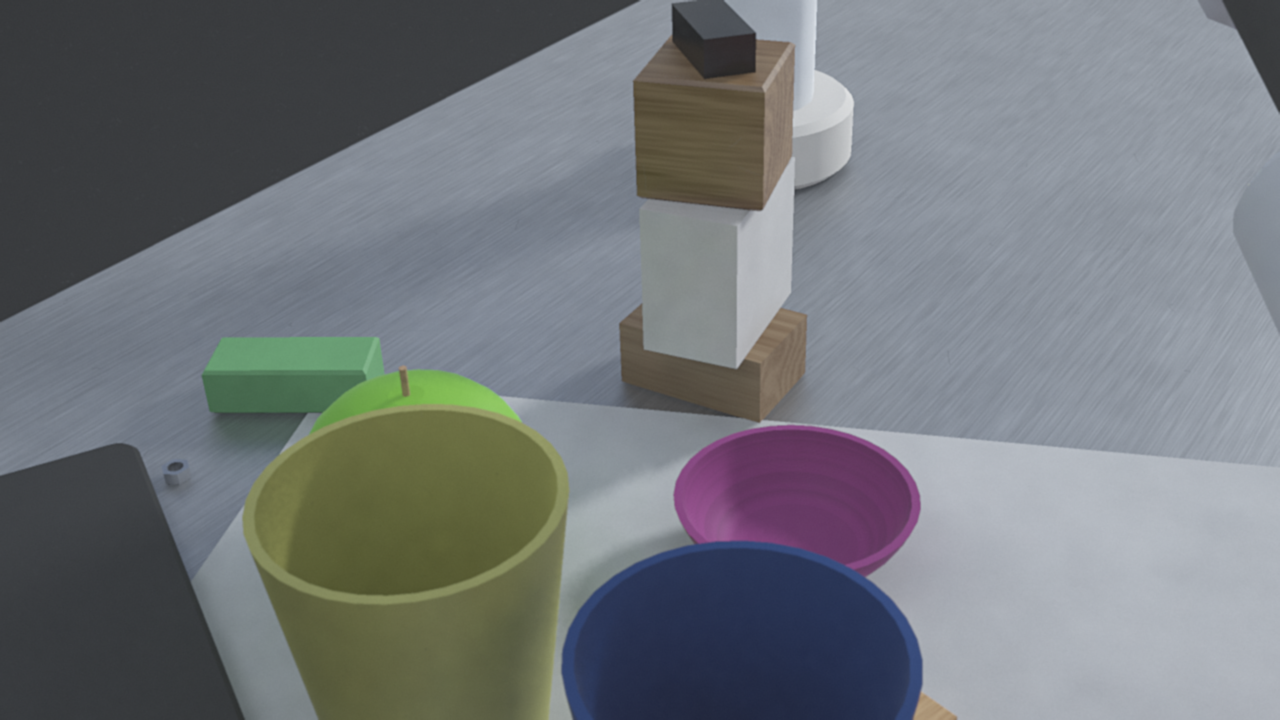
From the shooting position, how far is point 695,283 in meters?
0.55

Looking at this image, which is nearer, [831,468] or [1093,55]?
[831,468]

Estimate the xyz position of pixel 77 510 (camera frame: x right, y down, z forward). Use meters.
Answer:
(-0.201, 0.054, 0.524)

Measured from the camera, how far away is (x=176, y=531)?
1.746ft

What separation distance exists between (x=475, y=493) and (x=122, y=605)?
0.460ft

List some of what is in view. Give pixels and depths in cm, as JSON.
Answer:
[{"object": "block", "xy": [287, 372], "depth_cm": 58.2}]

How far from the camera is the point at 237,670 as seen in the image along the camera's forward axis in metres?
0.47

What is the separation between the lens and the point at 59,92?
2.96 meters

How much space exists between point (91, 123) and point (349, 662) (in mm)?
2701

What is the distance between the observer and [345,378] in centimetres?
58.2

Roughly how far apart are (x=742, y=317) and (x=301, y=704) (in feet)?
0.70

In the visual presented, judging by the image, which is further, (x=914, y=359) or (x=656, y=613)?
(x=914, y=359)

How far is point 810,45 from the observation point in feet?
2.44

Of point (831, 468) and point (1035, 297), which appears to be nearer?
point (831, 468)

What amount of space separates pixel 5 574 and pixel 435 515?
0.556ft

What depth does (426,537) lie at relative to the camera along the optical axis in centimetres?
43.3

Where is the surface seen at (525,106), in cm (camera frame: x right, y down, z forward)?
(-6.7, -14.8, 85.9)

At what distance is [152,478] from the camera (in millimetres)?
560
